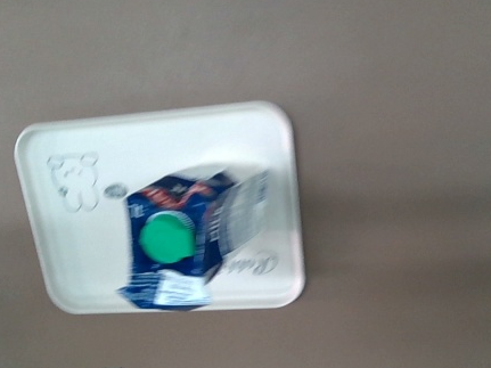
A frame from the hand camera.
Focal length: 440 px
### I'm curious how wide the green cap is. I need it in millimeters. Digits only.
43

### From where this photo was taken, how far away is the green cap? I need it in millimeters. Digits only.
322

